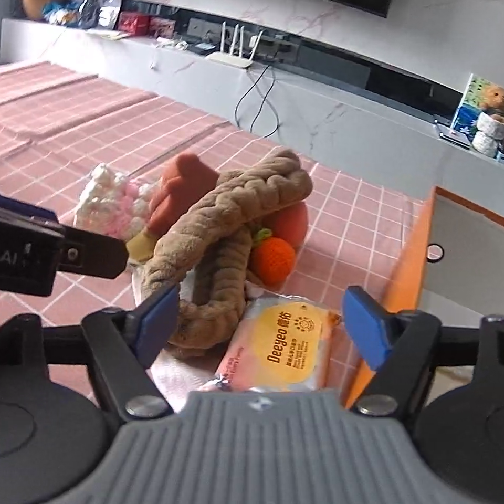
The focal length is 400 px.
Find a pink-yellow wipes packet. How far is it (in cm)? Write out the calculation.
Position in the image: (285, 345)
Edges: (233, 336), (328, 357)
Apparent span = √((328 − 233)² + (357 − 336)²) = 97 px
Real span ≈ 6.8 cm
Depth = focal length × real span / apparent span = 400 × 6.8 / 97 = 28.0 cm
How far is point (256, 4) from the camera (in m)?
1.737
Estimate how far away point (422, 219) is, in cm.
33.9
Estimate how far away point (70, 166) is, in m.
0.461
